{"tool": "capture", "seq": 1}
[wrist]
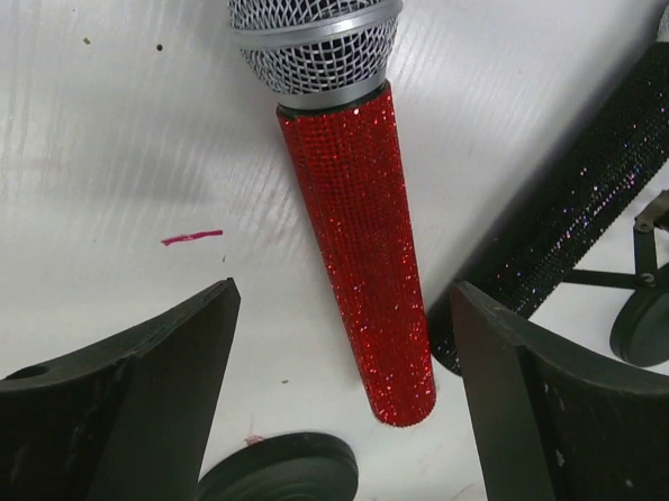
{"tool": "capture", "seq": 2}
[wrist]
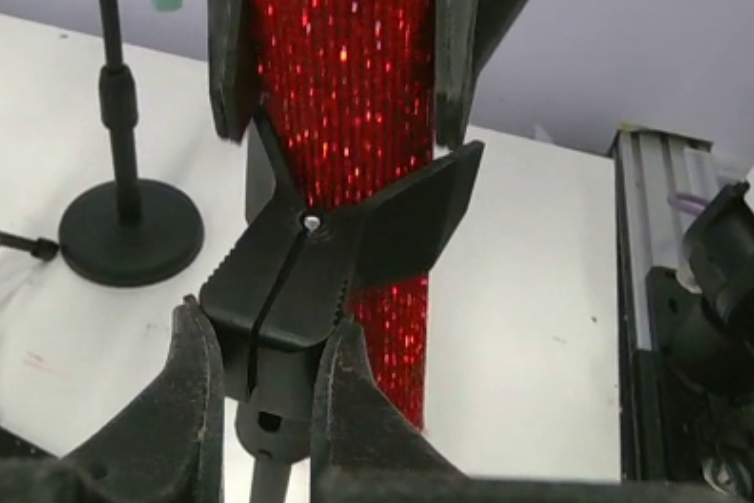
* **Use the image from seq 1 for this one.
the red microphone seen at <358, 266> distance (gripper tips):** 1 in
